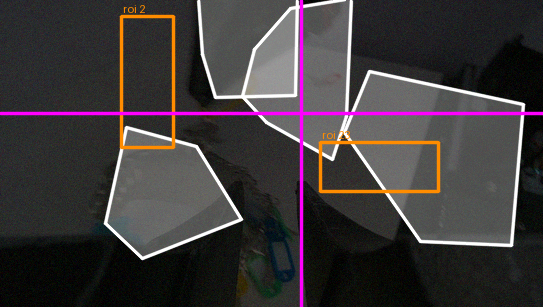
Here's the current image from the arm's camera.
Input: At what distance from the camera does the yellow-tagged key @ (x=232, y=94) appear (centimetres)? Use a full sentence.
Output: The z-distance from the camera to the yellow-tagged key @ (x=232, y=94) is 17.8 cm.
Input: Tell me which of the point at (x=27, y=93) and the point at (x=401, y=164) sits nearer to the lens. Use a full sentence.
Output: Comparing the point at (x=27, y=93) with the point at (x=401, y=164), the nearer to the camera is the point at (x=401, y=164).
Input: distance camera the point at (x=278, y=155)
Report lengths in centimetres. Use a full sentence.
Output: The scene depth at the point at (x=278, y=155) is 41.1 cm.
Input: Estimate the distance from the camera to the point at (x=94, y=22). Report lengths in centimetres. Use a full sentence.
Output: Along the camera's viewing axis, the point at (x=94, y=22) is 59.4 cm out.
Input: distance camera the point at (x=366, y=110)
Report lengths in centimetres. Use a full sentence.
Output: Judging by eye, the point at (x=366, y=110) is 49.7 cm from the camera.
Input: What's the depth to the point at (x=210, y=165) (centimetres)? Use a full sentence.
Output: From the viewpoint of this photo, the point at (x=210, y=165) is 19.5 cm away.
